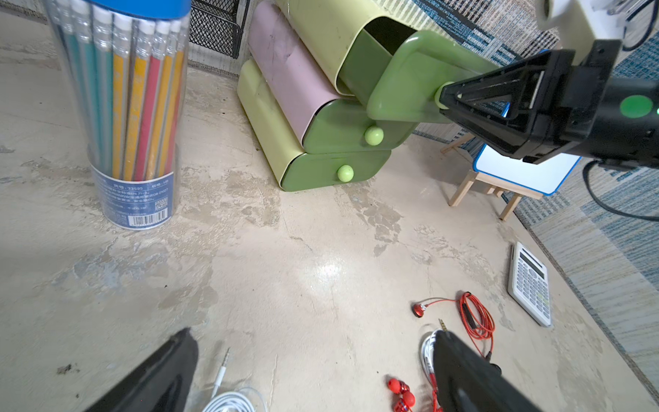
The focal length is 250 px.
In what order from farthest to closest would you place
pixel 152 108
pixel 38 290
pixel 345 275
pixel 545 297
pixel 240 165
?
pixel 545 297 > pixel 240 165 > pixel 345 275 > pixel 38 290 > pixel 152 108

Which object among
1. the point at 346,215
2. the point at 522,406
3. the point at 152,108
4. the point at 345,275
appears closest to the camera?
the point at 522,406

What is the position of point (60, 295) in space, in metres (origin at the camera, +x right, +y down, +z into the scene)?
(-0.210, 0.066, 0.184)

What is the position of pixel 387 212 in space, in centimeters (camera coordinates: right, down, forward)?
(9.9, 1.1, 43.8)

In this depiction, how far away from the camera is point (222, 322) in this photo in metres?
0.23

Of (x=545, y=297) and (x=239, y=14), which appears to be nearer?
(x=239, y=14)

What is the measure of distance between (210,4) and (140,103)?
1.115 feet

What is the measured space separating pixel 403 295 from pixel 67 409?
0.33 meters

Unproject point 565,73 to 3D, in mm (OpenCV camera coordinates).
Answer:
(171, -90, 188)

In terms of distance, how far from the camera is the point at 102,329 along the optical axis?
18.5cm

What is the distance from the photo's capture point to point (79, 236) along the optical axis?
0.689ft

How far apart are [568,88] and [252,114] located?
353mm

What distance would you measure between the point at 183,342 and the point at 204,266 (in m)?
0.18

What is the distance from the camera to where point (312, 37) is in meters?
0.26

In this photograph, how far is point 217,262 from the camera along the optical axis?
0.25m

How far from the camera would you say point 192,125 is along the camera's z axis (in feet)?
1.13

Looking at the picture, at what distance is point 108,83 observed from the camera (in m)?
0.14

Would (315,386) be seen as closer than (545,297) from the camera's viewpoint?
Yes

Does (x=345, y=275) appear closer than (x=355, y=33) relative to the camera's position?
No

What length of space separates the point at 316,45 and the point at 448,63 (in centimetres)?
12.8

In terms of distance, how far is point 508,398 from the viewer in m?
0.07

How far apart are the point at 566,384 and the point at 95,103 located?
2.113 ft

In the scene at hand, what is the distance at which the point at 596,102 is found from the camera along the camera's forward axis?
172 mm
